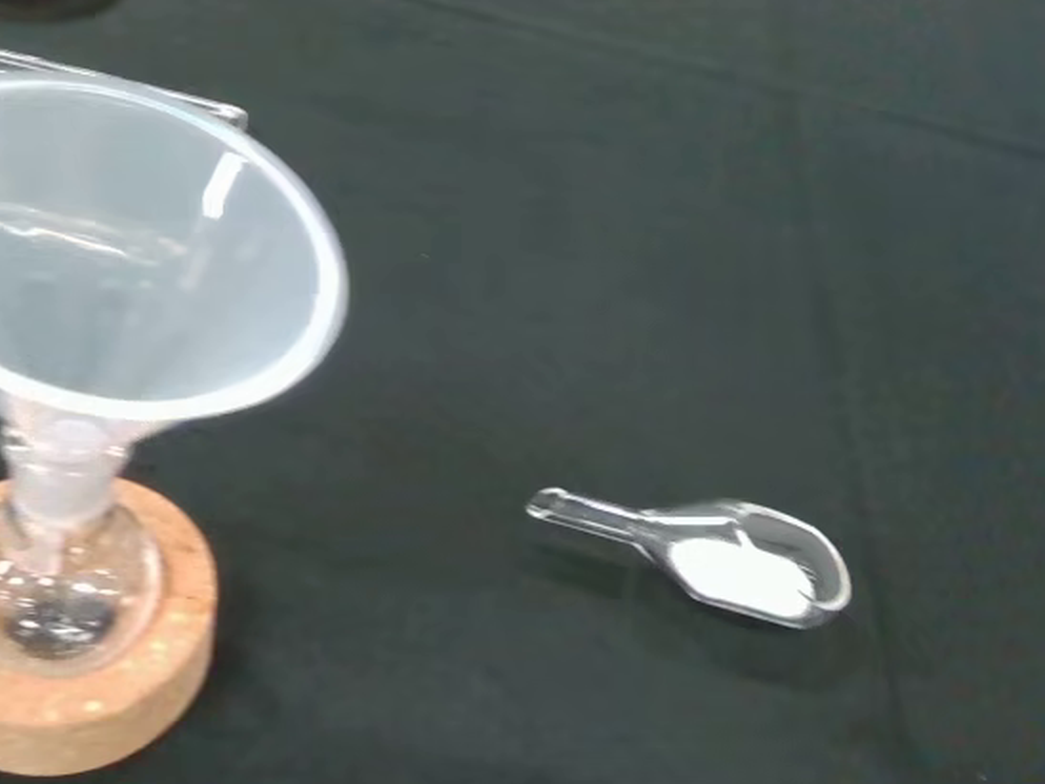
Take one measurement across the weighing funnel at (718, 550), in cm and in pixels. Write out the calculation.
Actual size ≈ 10.6 cm
Edges: (537, 496), (851, 590)
Size in pixels = √((851 − 537)² + (590 − 496)²) = 328 px
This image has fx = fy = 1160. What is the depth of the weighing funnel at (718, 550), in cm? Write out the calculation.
Depth = focal length × actual size ÷ size in pixels = 1160 × 10.6 ÷ 328 = 37.5 cm
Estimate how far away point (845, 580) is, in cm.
38.1
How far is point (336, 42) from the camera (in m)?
0.55
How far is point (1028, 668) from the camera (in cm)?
39.5
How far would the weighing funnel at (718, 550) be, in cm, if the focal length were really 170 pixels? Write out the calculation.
Depth = focal length × actual size ÷ size in pixels = 170 × 10.6 ÷ 328 = 5.5 cm
